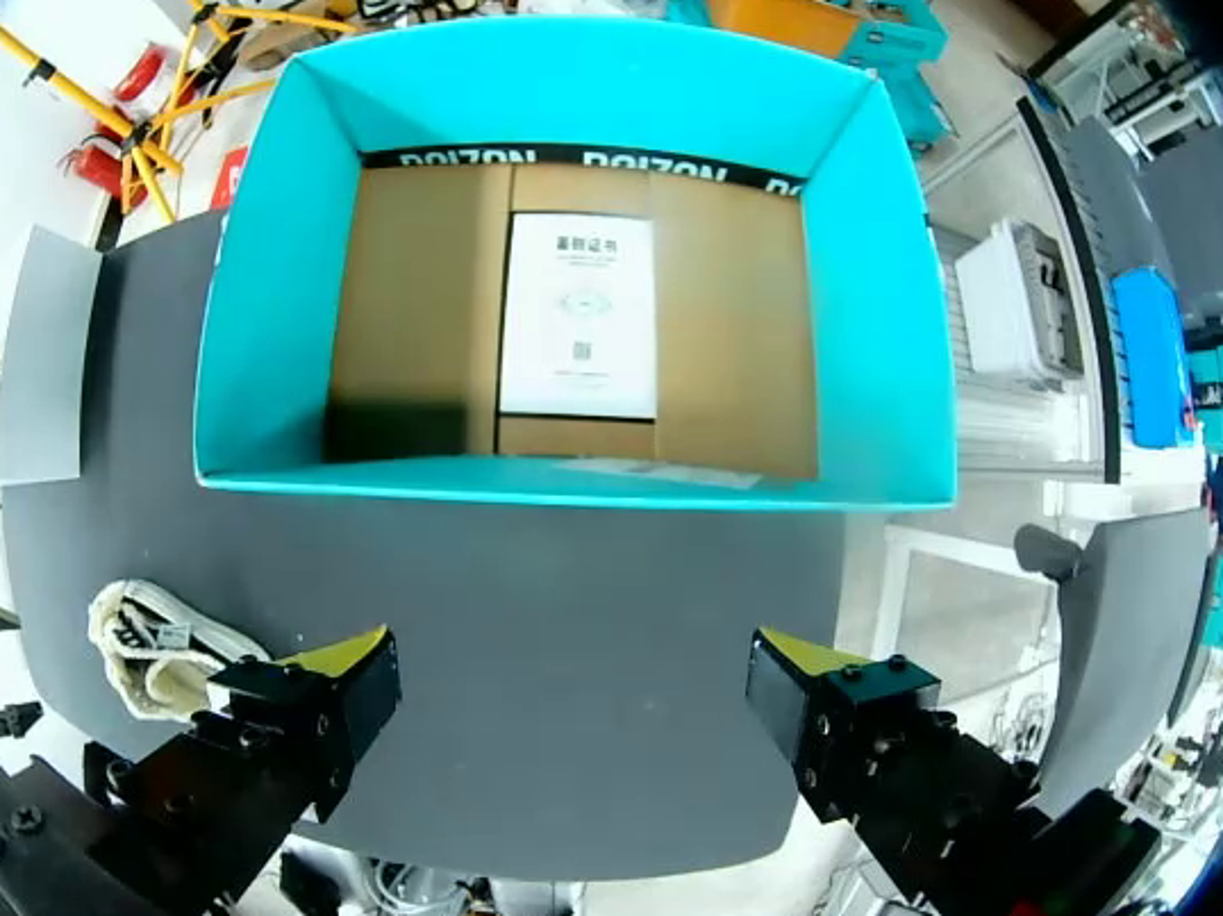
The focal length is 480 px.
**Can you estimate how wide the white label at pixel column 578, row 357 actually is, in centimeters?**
11.0

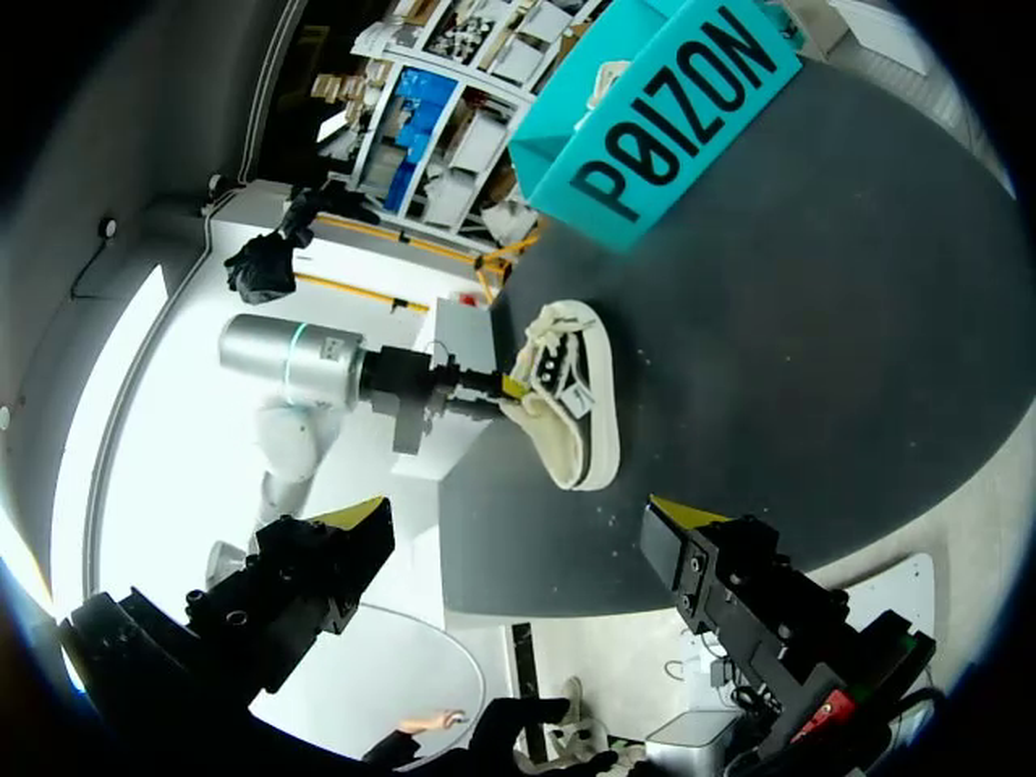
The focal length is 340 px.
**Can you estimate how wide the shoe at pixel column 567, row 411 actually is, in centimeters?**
12.7

